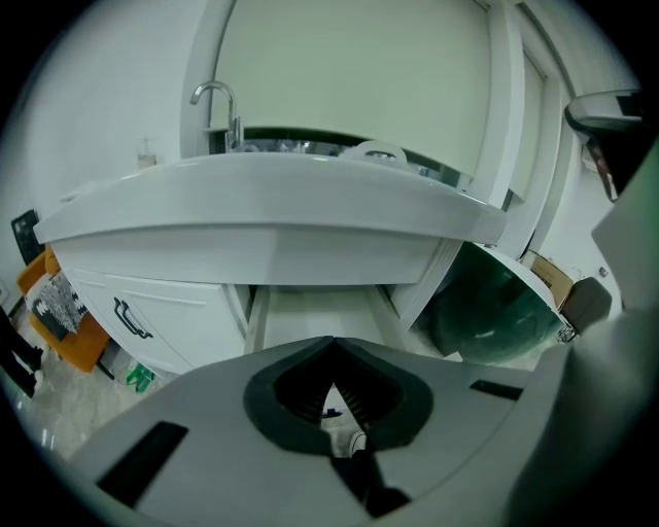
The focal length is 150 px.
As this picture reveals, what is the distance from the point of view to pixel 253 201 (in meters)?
0.097

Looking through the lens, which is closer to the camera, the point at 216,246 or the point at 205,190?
the point at 205,190

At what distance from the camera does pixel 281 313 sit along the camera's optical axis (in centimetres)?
31.2

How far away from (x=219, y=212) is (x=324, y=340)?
117 mm

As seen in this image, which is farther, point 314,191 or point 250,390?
point 314,191

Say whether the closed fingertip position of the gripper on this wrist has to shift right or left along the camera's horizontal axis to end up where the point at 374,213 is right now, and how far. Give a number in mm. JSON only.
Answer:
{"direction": "right", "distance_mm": 26}

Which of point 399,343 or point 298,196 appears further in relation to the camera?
point 399,343

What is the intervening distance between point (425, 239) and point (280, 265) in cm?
18.6

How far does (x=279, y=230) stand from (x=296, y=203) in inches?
2.20

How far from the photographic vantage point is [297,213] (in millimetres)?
107

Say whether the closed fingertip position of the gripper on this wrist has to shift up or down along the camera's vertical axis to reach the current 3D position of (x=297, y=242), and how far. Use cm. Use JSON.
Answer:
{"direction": "up", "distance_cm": 7.4}

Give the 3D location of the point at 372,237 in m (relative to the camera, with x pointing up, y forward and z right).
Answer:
(0.027, 0.172, 0.047)

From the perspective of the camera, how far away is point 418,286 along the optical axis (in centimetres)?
24.0

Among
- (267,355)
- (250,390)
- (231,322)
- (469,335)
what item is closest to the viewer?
(250,390)

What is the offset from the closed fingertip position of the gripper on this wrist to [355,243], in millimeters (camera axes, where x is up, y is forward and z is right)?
(74, 64, 21)

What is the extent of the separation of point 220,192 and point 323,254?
0.117 metres

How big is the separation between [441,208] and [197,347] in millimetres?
486

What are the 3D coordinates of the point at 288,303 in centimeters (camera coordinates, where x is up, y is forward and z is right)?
(-9.4, 33.6, -9.3)

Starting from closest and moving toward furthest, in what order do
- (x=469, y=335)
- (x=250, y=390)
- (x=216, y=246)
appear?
(x=250, y=390) → (x=216, y=246) → (x=469, y=335)

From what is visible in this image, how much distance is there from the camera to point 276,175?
0.299 ft

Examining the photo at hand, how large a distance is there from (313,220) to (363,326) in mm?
276

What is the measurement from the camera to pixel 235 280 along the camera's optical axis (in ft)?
0.585

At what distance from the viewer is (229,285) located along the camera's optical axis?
0.193 meters

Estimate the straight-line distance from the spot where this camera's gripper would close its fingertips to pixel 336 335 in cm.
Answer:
20.3

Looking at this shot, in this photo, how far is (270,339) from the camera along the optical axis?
26.4cm

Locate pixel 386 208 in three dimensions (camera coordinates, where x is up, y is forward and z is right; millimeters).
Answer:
(41, 113, 43)

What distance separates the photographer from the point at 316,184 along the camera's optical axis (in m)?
0.098
